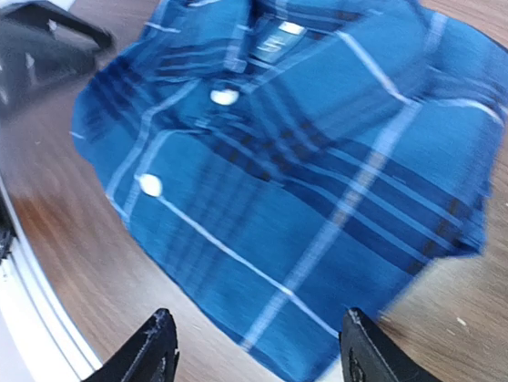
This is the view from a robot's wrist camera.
- fingertip offset to the blue plaid shirt at column 303, row 146 (inches): 1 to the right, 1 up, 3 forward
